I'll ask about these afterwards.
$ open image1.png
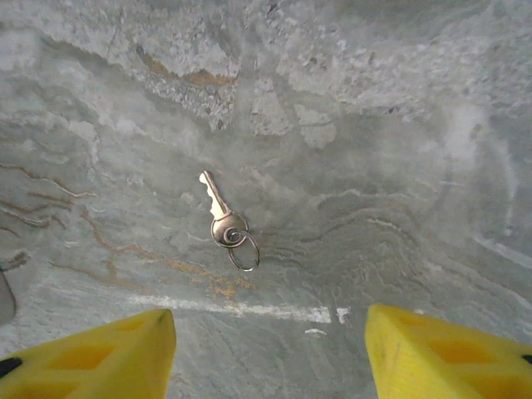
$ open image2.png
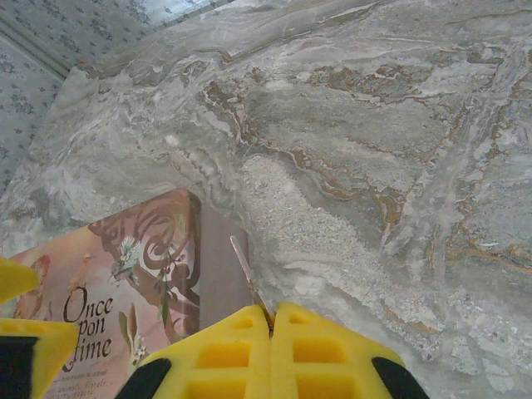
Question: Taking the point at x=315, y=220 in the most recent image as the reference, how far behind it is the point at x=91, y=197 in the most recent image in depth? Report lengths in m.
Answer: About 0.188 m.

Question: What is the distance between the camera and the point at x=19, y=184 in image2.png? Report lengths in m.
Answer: That's 0.606 m.

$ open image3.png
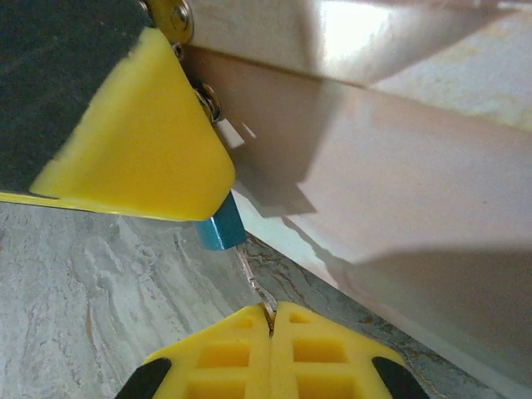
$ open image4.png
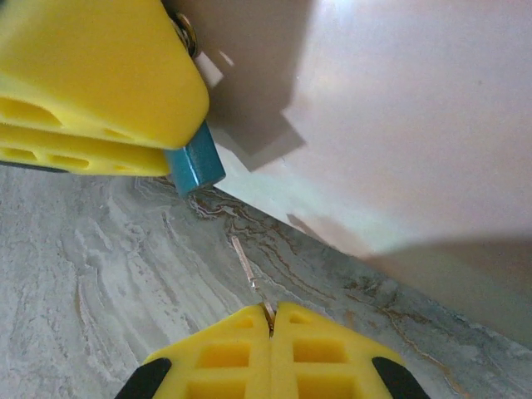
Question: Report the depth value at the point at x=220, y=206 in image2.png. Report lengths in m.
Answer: I'd estimate 0.333 m.

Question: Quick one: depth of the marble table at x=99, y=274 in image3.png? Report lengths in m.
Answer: 0.175 m from the camera.

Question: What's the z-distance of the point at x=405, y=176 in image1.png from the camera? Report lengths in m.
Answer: Around 0.108 m.

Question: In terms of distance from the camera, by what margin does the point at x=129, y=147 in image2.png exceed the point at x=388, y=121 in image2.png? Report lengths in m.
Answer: Depth difference is 0.187 m.

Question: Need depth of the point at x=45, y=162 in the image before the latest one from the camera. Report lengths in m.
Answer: About 0.050 m.

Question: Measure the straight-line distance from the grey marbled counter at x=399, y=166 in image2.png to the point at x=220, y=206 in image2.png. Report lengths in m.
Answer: Roughly 0.174 m in a straight line.

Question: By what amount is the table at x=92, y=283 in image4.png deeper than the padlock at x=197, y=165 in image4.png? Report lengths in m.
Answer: The gap is 0.085 m.

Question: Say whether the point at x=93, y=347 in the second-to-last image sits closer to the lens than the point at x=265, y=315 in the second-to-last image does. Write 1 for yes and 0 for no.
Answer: 0

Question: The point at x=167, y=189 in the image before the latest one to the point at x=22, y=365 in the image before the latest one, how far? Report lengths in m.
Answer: 0.153 m

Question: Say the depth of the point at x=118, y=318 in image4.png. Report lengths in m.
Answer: I'd say 0.148 m.

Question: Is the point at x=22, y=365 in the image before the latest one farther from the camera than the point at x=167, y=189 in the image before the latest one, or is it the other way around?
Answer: That's the point at x=22, y=365 in the image before the latest one.

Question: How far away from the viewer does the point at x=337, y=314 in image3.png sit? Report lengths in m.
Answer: Roughly 0.136 m from the viewpoint.

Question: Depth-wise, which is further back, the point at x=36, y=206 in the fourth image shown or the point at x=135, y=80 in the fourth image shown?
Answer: My answer is the point at x=36, y=206 in the fourth image shown.

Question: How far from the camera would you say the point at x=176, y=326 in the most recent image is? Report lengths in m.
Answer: I'd say 0.140 m.

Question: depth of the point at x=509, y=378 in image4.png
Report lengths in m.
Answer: I'd estimate 0.103 m.

